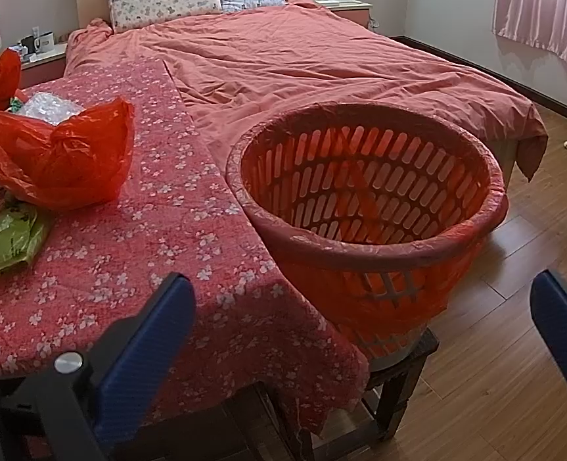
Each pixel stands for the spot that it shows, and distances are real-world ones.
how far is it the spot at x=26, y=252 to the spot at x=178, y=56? Around 4.8 feet.
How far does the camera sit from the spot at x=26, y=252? Around 0.9 feet.
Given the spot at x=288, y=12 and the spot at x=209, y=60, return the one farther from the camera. The spot at x=288, y=12.
